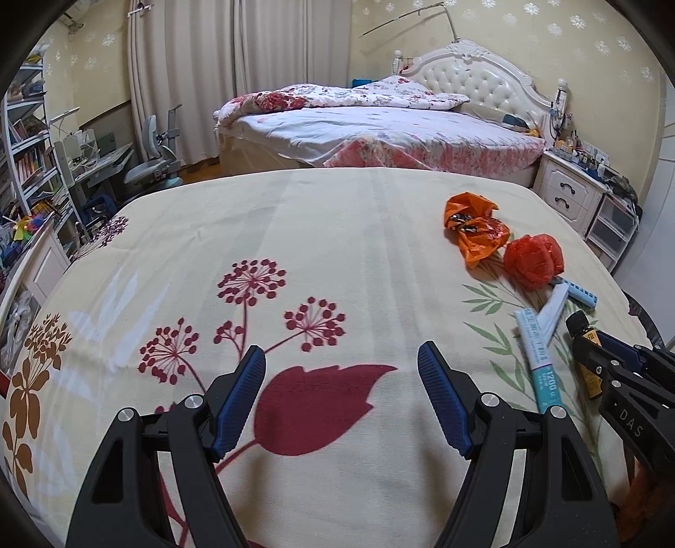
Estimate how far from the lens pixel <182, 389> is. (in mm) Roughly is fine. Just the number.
129

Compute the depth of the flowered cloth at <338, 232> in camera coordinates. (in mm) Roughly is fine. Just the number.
247

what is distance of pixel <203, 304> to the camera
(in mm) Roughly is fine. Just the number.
180

